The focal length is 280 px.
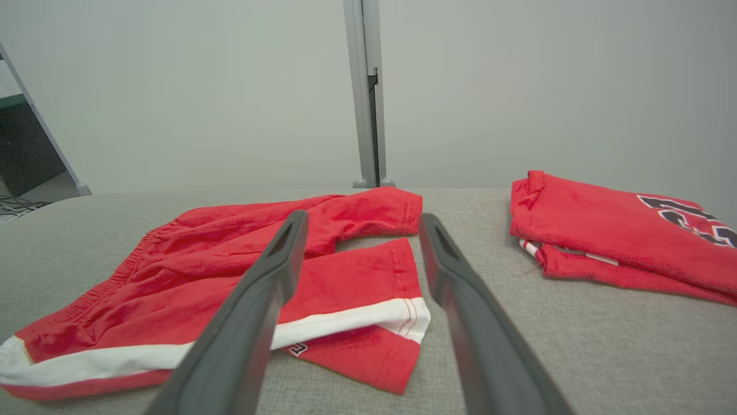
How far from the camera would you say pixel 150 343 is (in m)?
0.190

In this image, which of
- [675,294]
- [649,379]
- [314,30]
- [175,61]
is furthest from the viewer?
[175,61]

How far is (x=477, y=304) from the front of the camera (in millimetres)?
71

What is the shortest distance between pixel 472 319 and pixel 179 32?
0.831 meters

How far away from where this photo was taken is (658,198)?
315mm

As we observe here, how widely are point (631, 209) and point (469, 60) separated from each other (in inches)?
16.20

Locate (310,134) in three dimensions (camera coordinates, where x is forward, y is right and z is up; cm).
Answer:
(69.9, -13.9, 16.8)

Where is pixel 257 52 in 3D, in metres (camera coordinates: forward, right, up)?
(0.623, -0.244, 0.333)

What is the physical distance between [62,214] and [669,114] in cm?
114.6

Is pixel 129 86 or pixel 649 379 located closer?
pixel 649 379

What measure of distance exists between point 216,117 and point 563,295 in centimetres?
79.2

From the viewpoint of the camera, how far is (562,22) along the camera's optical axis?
50.6 centimetres

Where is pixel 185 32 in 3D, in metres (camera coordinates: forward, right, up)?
(0.627, -0.410, 0.384)

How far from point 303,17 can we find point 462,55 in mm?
331

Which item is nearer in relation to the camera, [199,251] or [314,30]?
[199,251]

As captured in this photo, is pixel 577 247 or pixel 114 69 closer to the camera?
pixel 577 247

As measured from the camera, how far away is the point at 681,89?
0.521 m

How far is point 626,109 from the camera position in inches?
21.90

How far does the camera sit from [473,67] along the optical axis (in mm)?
568

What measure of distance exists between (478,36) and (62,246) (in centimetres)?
74.0

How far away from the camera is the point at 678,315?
20.0 centimetres

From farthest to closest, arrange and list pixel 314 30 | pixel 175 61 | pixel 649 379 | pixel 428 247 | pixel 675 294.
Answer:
pixel 175 61
pixel 314 30
pixel 675 294
pixel 649 379
pixel 428 247

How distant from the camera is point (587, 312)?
20.9 cm
